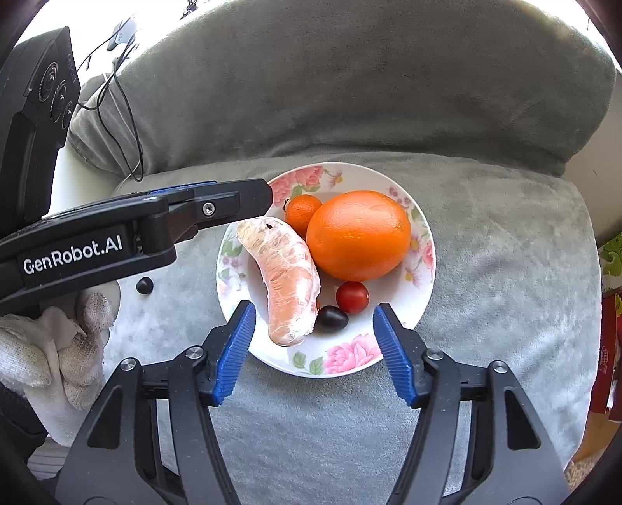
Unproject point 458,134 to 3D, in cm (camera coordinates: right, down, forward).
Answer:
(15.5, -11.7, 19.8)

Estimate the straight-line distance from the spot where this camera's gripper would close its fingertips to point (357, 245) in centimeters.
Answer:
4.8

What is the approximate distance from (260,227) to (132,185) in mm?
370

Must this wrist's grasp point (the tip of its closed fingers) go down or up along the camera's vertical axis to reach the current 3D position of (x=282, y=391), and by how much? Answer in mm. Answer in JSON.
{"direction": "down", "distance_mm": 87}

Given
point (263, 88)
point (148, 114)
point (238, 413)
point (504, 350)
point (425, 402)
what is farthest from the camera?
point (148, 114)

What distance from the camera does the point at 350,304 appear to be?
17.2 cm

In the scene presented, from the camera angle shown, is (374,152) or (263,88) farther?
(374,152)

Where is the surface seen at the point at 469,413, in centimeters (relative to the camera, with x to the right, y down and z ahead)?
(12.6, 13.4, 12.4)

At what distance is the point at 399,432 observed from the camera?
0.136 m

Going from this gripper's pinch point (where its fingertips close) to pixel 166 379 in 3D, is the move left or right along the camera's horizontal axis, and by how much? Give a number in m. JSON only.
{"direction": "left", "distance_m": 0.049}

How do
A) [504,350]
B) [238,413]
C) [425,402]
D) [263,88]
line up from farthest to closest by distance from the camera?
[263,88]
[238,413]
[504,350]
[425,402]

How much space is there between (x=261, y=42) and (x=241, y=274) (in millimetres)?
211

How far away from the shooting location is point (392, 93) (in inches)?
7.24

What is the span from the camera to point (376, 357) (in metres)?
0.143

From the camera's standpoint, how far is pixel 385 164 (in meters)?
0.229

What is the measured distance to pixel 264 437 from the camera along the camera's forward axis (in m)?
0.158

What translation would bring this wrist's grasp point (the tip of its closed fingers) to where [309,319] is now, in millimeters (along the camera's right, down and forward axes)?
(-3, 6, 4)

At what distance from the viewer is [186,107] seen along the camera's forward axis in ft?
0.745

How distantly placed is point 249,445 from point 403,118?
35.1 centimetres

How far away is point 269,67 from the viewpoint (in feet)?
0.581

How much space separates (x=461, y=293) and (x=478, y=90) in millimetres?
184

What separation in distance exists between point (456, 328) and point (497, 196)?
0.137 metres

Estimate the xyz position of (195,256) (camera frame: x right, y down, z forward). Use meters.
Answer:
(-0.133, 0.012, 0.251)

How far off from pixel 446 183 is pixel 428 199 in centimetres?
2.8

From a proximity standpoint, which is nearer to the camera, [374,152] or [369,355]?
[369,355]

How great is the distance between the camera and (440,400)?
2.00 inches

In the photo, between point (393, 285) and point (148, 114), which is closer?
point (393, 285)
